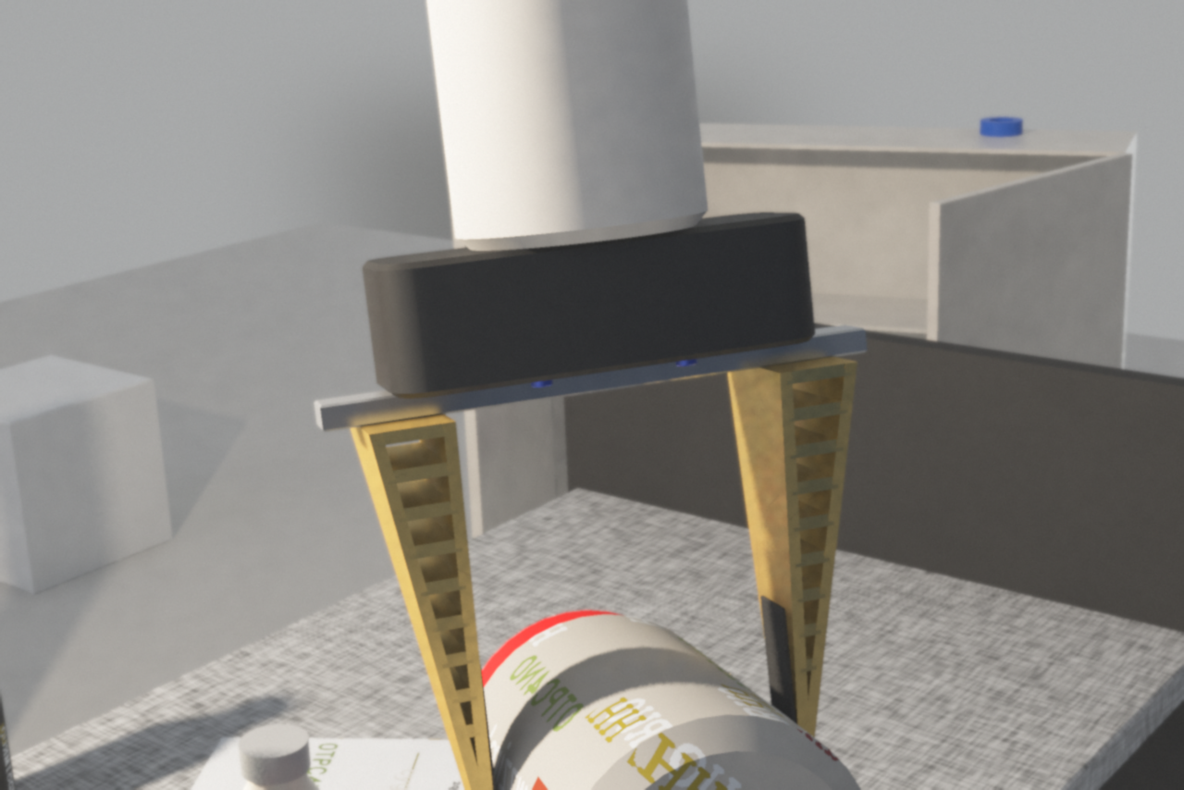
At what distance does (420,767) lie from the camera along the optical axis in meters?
1.094

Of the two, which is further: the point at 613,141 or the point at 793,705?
the point at 793,705

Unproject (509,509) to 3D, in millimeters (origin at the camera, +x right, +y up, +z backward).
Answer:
(-113, -156, -2379)

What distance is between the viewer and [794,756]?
0.366 meters

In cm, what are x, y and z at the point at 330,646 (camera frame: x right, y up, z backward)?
(-19.0, -18.3, -127.0)

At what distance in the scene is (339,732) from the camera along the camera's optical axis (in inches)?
45.01

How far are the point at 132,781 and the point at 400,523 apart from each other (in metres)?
0.782

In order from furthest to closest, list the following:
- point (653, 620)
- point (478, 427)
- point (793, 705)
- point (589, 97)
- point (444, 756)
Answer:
point (478, 427) > point (653, 620) > point (444, 756) > point (793, 705) > point (589, 97)

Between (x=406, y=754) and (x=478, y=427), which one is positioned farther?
(x=478, y=427)

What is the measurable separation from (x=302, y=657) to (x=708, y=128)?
144.6 centimetres

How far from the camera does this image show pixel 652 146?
0.375 meters

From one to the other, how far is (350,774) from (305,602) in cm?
237.4

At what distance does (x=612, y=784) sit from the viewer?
0.359m

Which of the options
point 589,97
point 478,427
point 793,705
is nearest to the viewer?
point 589,97

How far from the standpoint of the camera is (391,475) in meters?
0.378

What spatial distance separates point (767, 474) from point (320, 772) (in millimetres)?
741

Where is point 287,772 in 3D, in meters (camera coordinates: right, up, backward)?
(-0.129, -0.160, -0.740)

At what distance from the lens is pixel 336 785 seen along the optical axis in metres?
1.077

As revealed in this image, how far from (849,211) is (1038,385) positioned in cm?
129.6

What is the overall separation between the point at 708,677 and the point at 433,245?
6.198m

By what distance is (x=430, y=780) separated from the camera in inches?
42.46

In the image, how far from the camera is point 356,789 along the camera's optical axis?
42.18 inches
